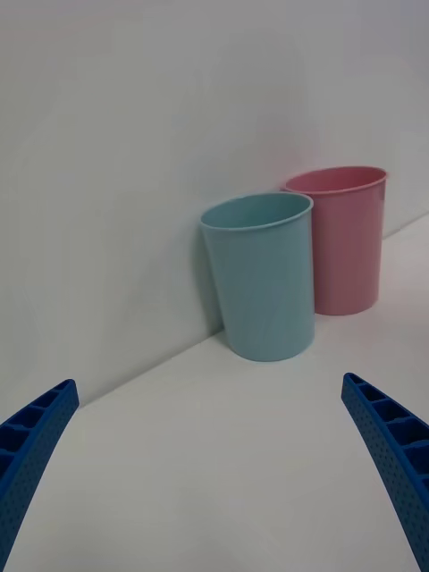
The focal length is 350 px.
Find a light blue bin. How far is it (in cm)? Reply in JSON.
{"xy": [261, 263], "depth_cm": 46.7}
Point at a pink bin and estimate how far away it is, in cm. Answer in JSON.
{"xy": [348, 213], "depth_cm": 53.0}
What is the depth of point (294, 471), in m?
0.387
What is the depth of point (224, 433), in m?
0.450
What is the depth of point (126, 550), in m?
0.349
